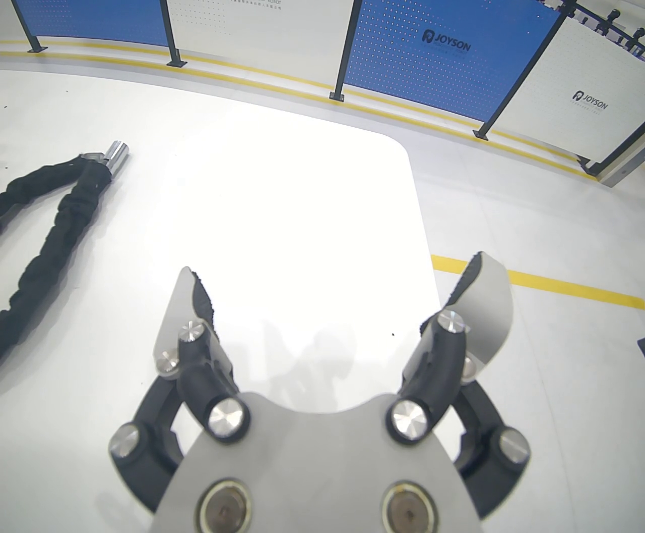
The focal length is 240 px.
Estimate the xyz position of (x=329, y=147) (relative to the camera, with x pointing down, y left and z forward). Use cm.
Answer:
(-16.9, -1.4, 37.5)

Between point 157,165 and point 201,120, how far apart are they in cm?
11.6

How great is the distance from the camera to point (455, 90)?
1.94 metres

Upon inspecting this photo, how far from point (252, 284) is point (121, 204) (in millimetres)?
174

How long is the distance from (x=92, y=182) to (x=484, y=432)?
36.2 centimetres

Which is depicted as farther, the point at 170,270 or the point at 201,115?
the point at 201,115

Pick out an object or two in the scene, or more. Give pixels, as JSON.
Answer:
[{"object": "chain lock", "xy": [68, 229]}]

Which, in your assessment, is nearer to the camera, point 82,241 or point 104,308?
point 104,308

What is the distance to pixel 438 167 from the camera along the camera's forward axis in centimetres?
179.2

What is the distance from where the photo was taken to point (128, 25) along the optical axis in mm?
1869

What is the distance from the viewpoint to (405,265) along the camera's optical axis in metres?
0.27

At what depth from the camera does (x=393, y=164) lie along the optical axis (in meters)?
0.38

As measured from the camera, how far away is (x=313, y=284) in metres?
0.24

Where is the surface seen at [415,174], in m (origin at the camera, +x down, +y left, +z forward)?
(-0.579, -0.673, 1.695)

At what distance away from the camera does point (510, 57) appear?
65.82 inches

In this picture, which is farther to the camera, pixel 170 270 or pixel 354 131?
pixel 354 131

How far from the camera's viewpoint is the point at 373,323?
0.23 meters

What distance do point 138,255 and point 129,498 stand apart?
18.5 cm
